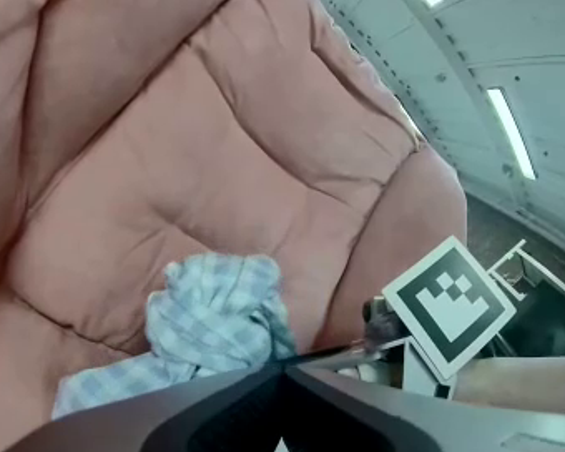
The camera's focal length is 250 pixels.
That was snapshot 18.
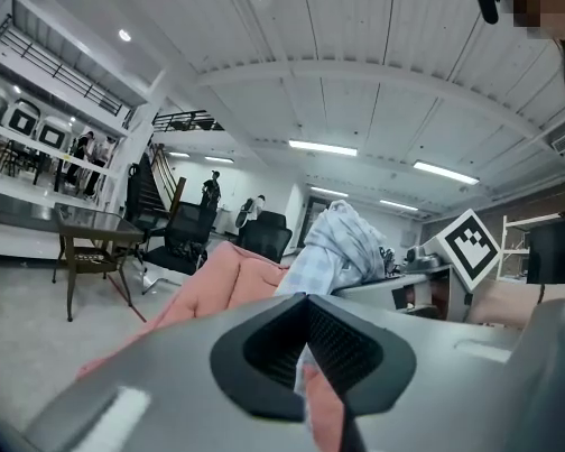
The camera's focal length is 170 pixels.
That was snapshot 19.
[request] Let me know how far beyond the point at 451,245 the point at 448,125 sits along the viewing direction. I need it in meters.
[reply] 1.323 meters
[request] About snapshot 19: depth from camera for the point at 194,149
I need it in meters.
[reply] 5.141 meters
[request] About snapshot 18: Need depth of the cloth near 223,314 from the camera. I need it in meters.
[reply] 0.159 meters
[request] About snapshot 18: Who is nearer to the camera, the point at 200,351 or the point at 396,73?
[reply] the point at 200,351
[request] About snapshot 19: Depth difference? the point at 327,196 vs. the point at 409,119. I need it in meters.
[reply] 3.430 meters
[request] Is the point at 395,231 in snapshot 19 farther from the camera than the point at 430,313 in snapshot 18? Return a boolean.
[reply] true
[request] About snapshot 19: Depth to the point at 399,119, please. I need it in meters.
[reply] 1.836 meters
